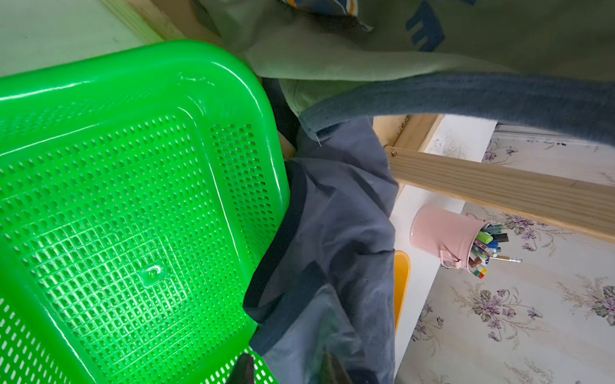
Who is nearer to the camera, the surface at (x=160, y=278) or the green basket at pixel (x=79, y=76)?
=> The green basket at pixel (x=79, y=76) is in front.
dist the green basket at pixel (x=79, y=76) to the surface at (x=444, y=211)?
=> That's roughly 23.7 inches.
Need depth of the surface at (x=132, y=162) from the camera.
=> That's 10.6 inches.
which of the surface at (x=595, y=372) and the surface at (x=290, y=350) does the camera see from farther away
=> Looks like the surface at (x=595, y=372).
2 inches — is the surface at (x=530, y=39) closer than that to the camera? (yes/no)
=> no
